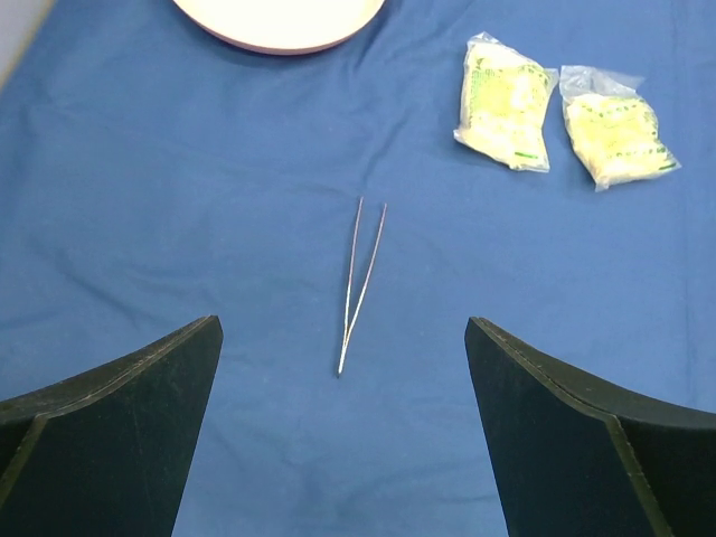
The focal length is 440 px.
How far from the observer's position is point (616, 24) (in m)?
0.449

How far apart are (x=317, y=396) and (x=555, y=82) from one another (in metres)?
0.345

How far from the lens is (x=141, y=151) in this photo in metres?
0.332

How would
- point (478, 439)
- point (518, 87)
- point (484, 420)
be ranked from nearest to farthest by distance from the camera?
point (484, 420) < point (478, 439) < point (518, 87)

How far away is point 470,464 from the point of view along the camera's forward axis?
1.012 ft

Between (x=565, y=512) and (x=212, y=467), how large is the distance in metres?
0.258

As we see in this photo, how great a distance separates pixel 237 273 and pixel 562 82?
330 millimetres

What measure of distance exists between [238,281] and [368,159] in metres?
0.143

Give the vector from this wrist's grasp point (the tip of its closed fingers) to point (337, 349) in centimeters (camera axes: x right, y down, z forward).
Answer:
(-1.1, 3.6, 16.6)

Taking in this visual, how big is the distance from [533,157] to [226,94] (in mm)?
256

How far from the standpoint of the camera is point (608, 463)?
66 mm

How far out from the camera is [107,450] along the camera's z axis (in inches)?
3.32

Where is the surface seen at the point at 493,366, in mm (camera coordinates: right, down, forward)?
(37, 26, 121)

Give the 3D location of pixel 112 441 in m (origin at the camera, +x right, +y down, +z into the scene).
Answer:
(-0.049, 0.033, 0.086)

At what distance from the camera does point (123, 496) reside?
0.295ft

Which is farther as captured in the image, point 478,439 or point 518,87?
point 518,87

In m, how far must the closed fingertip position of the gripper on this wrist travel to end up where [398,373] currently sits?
0.180

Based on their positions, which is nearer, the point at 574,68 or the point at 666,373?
the point at 666,373

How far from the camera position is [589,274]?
363mm

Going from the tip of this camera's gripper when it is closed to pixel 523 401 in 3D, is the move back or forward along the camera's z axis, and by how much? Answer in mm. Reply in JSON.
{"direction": "back", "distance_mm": 50}

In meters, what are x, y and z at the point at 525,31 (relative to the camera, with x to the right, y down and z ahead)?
(0.161, -0.237, 0.424)

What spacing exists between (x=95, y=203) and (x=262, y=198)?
12.0cm

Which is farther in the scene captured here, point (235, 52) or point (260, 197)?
point (235, 52)

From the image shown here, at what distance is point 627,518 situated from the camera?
0.064 metres

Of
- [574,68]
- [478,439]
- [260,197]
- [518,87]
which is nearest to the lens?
[478,439]

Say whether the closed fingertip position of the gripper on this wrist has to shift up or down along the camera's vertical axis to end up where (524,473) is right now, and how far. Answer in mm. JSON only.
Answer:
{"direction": "down", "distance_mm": 27}

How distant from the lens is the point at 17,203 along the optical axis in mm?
308
